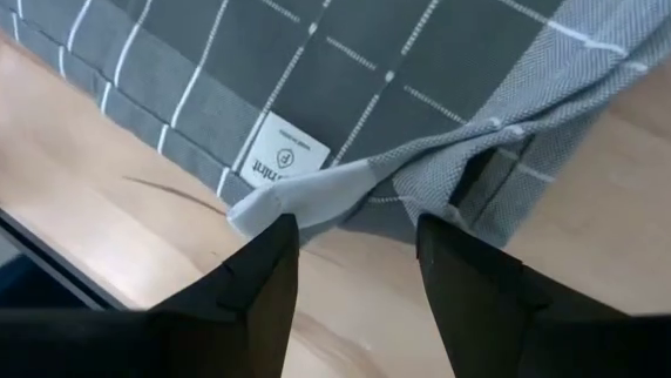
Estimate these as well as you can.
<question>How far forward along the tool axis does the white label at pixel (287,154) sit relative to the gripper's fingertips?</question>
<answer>Around 3.6 cm forward.</answer>
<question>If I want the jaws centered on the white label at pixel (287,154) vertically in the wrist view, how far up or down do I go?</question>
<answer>Nudge it 1.1 cm up.</answer>
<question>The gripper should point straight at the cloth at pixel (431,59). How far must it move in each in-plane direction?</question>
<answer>About 2.1 cm right and 4.6 cm up.</answer>
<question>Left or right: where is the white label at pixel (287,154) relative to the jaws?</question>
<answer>Left, judging by the image.</answer>
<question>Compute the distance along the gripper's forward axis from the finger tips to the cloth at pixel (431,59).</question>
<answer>Roughly 2.6 cm ahead of the tips.</answer>
